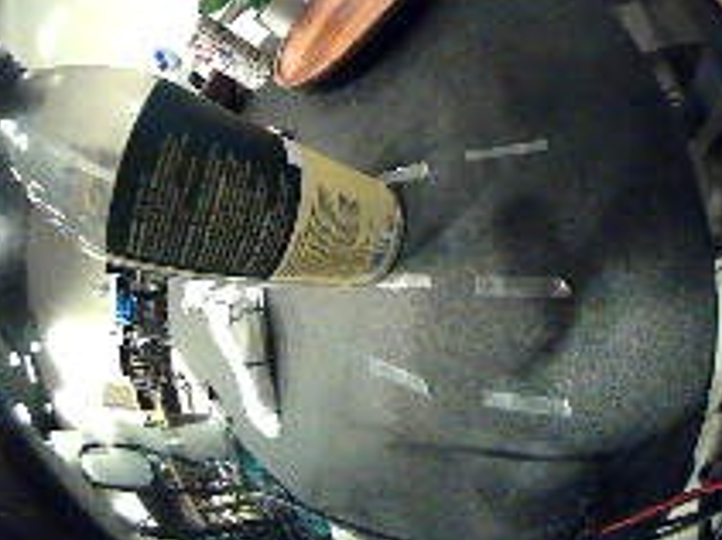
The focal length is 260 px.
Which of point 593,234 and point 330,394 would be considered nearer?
point 593,234

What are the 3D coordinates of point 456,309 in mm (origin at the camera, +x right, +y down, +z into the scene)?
(53, 25, 143)

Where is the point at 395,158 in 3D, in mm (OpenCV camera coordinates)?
(24, -81, 175)

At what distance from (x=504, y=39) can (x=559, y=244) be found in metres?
0.152

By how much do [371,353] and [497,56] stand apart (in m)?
0.231

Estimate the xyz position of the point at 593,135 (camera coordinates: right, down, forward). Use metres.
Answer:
(0.119, -0.061, 0.083)

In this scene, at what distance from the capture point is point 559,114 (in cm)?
9.4

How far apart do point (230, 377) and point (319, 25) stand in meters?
0.505

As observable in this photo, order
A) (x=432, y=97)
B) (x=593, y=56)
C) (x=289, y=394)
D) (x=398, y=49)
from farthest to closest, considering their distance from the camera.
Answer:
1. (x=289, y=394)
2. (x=398, y=49)
3. (x=432, y=97)
4. (x=593, y=56)

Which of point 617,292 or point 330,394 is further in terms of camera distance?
point 330,394

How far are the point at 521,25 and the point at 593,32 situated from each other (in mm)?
55

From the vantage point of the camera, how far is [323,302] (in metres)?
0.226

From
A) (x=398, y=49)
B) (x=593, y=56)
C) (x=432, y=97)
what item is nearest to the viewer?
(x=593, y=56)

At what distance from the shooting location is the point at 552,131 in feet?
0.322

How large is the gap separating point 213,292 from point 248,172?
0.758 feet

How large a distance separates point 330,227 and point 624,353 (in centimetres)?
15.5

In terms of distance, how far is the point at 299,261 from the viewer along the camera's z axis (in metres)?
0.122

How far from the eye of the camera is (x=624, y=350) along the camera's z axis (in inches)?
3.24

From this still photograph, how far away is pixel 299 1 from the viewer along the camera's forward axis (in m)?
0.292

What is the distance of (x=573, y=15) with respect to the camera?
7.0cm

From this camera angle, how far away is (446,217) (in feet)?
0.481

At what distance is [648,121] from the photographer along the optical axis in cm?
6.0

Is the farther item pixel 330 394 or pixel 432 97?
pixel 330 394
